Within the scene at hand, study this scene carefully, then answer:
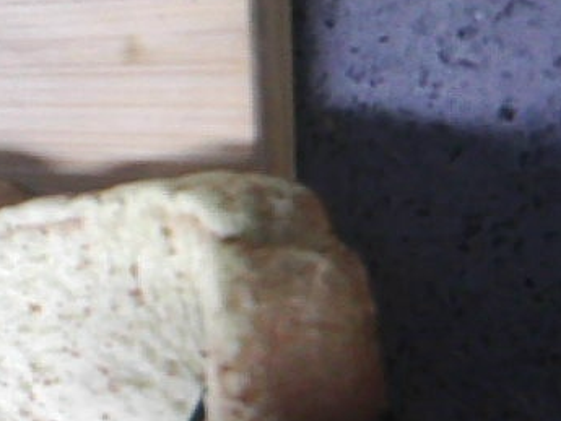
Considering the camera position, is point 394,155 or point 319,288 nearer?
point 319,288

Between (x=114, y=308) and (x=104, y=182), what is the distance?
29 mm

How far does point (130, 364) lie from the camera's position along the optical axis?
0.408ft

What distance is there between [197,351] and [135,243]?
0.019 m

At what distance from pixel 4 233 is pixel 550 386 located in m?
0.094

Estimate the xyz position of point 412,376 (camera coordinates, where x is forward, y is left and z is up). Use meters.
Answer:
(0.144, -0.024, -0.030)

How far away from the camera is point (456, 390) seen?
14.2 centimetres

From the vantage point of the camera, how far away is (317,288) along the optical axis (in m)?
0.088

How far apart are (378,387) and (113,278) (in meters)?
0.048

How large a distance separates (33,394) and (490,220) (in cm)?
8.2

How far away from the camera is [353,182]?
14.2 cm

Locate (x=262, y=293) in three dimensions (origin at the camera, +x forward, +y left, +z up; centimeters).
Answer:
(8.7, 0.2, -0.9)

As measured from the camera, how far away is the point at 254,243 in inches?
3.66

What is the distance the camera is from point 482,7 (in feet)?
0.422

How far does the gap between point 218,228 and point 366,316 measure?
2.1 cm

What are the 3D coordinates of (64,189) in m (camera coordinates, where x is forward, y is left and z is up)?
(0.147, 0.040, 0.004)

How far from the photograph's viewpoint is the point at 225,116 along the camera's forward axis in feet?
0.432

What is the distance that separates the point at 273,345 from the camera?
8.6cm

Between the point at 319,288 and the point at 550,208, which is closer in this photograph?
the point at 319,288

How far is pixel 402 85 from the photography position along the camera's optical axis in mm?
136
